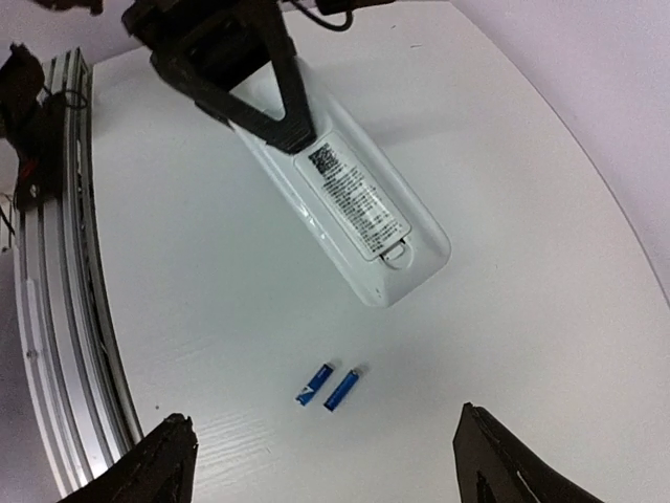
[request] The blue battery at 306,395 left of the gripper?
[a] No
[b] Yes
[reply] [b]
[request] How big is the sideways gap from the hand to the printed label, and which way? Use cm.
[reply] right 1.4cm
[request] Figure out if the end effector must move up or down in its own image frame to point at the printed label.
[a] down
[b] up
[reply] [b]
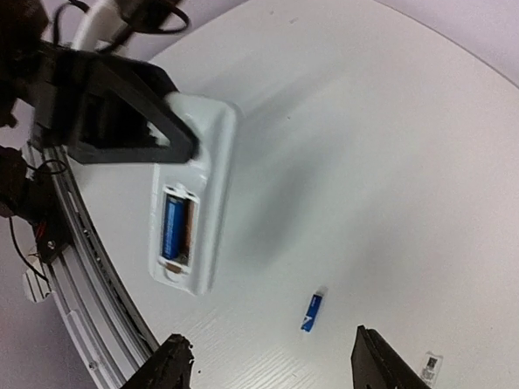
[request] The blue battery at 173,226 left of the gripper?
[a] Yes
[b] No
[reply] [a]
